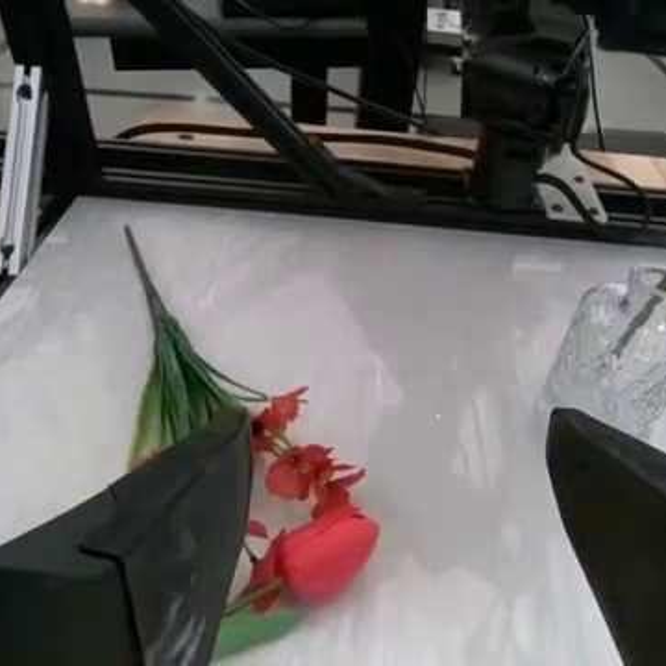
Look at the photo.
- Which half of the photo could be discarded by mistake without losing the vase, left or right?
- left
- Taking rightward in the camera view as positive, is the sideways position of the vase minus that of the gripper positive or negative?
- positive
